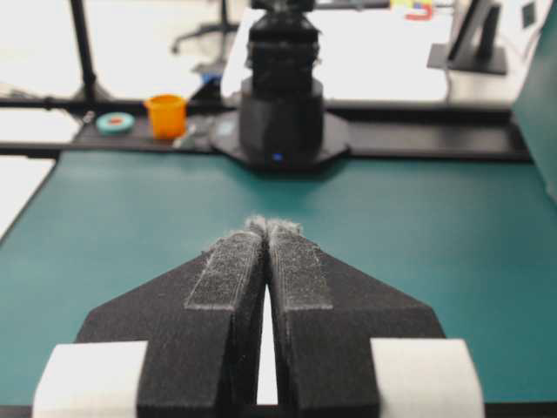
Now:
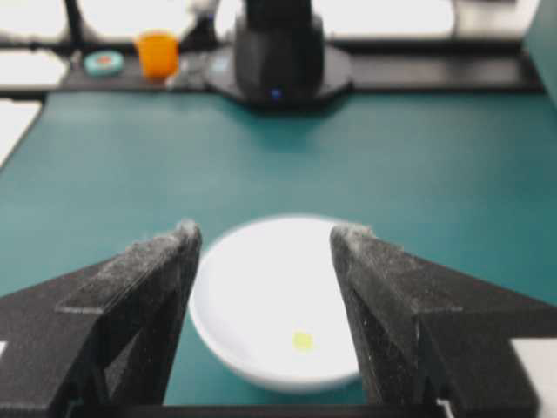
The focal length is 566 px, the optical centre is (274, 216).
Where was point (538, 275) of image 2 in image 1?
[524, 340]
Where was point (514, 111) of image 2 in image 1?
[503, 179]
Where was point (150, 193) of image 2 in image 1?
[155, 251]
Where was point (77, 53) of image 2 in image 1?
[90, 114]
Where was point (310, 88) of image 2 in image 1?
[310, 153]
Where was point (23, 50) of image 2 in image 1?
[39, 109]
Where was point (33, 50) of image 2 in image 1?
[48, 109]
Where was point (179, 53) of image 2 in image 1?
[187, 116]
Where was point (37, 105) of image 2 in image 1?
[51, 163]
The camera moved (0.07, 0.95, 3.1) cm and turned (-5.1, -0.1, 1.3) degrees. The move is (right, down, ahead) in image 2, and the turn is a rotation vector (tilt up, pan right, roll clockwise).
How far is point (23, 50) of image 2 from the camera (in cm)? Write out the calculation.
In image 1: (39, 109)
Lens distortion: small
With the camera's turn undone = (39, 109) rotated by (5.1, 0.1, -1.3) degrees = (32, 61)
Parallax in y = 61 − 50 = 11 px
Pixels from centre = 61 − 216 = -155 px
Depth = (focal length × move down − pixels from centre × move ahead) ÷ parallax = (566 × 0.95 − (-155) × 3.1) ÷ 11 = (537.7 − (-480.5)) ÷ 11 = 1018.2 ÷ 11 = 92.6 cm
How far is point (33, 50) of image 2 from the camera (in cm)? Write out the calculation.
In image 1: (48, 109)
Lens distortion: small
With the camera's turn undone = (48, 109) rotated by (5.1, 0.1, -1.3) degrees = (41, 61)
Parallax in y = 61 − 50 = 11 px
Pixels from centre = 61 − 216 = -155 px
Depth = (focal length × move down − pixels from centre × move ahead) ÷ parallax = (566 × 0.95 − (-155) × 3.1) ÷ 11 = (537.7 − (-480.5)) ÷ 11 = 1018.2 ÷ 11 = 92.6 cm
